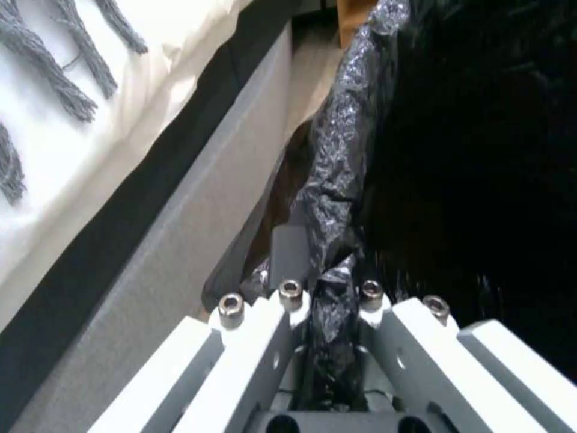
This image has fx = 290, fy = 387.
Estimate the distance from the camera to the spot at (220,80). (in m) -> It's 0.530 meters away.
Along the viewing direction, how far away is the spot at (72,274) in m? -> The camera is 0.293 meters from the spot at (72,274).
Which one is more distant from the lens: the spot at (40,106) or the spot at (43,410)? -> The spot at (43,410) is further away.
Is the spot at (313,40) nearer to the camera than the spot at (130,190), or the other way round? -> The spot at (130,190) is nearer the lens.
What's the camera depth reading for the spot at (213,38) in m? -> 0.448 meters, roughly.
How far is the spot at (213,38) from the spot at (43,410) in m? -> Looks like 0.405 meters.
